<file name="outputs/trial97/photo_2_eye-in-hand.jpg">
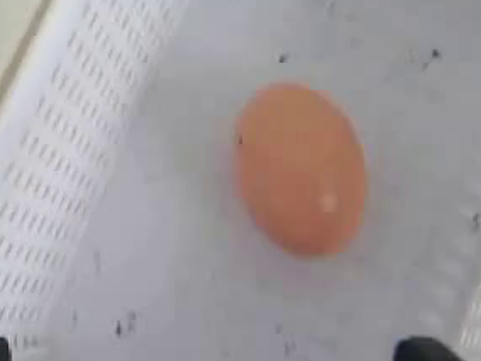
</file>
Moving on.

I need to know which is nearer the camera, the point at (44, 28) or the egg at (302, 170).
Should be the point at (44, 28).

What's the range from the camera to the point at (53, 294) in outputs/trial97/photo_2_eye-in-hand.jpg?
Roughly 27.8 centimeters.

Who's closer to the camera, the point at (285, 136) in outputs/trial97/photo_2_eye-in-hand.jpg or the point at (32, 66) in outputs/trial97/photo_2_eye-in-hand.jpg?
The point at (32, 66) in outputs/trial97/photo_2_eye-in-hand.jpg, I think.

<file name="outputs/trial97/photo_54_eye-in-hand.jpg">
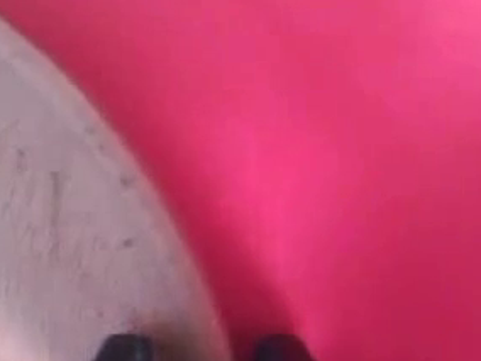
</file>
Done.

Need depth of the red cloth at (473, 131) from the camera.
Somewhere near 9.3 centimeters.

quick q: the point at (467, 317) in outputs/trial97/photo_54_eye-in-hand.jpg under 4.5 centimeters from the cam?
No.

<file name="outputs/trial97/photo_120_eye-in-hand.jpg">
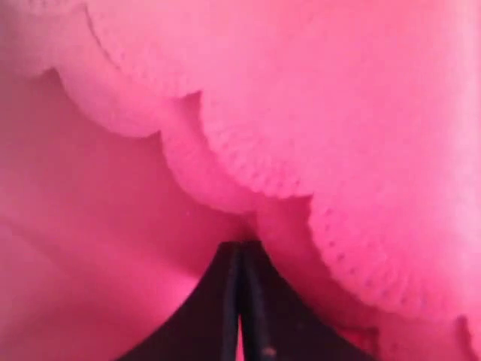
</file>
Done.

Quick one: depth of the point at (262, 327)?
The depth is 7.1 centimeters.

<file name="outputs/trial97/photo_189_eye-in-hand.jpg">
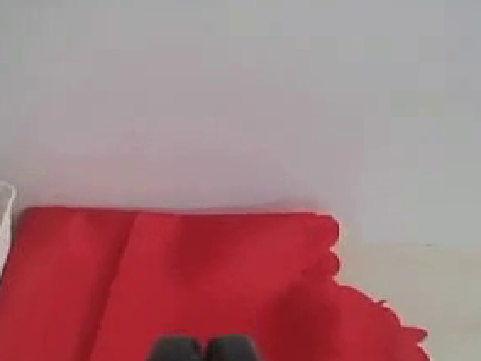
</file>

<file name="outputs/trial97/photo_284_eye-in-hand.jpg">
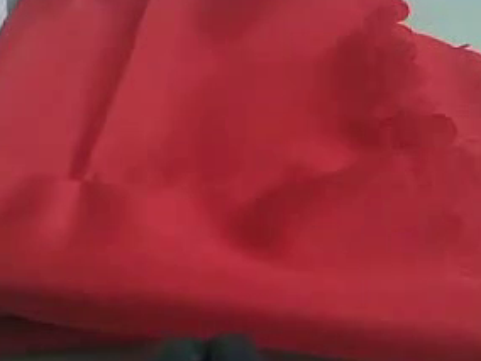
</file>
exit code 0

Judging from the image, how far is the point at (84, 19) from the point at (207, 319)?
Close to 33.4 centimeters.

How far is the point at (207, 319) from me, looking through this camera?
Roughly 34.5 centimeters from the viewpoint.

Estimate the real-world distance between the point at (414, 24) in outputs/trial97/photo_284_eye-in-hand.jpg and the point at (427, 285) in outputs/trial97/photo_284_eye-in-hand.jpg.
Roughly 33.8 centimeters.

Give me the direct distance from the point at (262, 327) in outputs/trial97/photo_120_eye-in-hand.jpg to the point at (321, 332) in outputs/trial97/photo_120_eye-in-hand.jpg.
I'd say 1.1 centimeters.

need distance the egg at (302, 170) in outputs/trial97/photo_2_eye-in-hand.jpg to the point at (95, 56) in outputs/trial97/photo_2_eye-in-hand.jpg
Looks like 8.2 centimeters.

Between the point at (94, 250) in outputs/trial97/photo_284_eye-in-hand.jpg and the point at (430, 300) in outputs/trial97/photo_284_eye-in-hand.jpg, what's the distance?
14.5 centimeters

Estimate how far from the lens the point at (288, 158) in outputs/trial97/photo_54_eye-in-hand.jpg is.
The camera is 10.3 centimeters from the point at (288, 158) in outputs/trial97/photo_54_eye-in-hand.jpg.

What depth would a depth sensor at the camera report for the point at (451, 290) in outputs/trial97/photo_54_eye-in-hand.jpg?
9.8 centimeters.

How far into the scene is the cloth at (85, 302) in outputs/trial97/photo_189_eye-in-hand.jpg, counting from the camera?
Somewhere near 69.1 centimeters.

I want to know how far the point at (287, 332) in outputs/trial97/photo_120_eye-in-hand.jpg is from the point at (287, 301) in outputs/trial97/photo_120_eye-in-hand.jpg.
Around 1.2 centimeters.

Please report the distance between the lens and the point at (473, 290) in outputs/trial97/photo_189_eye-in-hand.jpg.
77.7 centimeters from the camera.

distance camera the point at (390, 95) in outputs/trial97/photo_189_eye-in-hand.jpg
Roughly 74.3 centimeters.

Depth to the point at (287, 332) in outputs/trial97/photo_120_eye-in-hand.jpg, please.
Estimated at 7.0 centimeters.

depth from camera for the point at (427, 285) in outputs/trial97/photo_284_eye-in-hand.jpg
About 35.5 centimeters from the camera.

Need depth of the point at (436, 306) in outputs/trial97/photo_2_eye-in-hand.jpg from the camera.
Roughly 27.4 centimeters.

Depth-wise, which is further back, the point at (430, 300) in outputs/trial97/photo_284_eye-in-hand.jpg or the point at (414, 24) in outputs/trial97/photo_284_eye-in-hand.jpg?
The point at (414, 24) in outputs/trial97/photo_284_eye-in-hand.jpg is further away.

